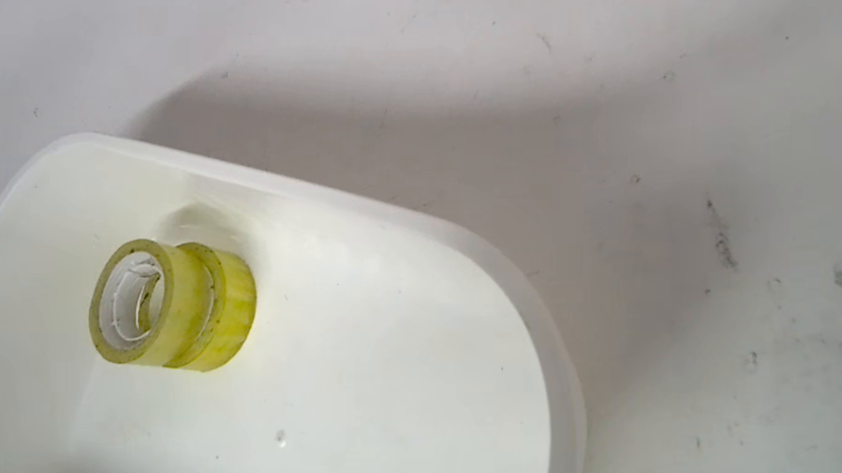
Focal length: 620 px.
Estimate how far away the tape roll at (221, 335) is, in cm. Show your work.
Actual size ≈ 4.5 cm
Edges: (210, 370), (220, 251)
Size in pixels = sqrt((220 - 210)^2 + (370 - 251)^2) = 119 px
Distance from the camera = focal length * actual size / size in pixels = 620 * 4.5 / 119 = 23.4 cm
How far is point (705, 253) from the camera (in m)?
0.195
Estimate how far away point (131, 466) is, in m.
0.268
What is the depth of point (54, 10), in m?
0.397
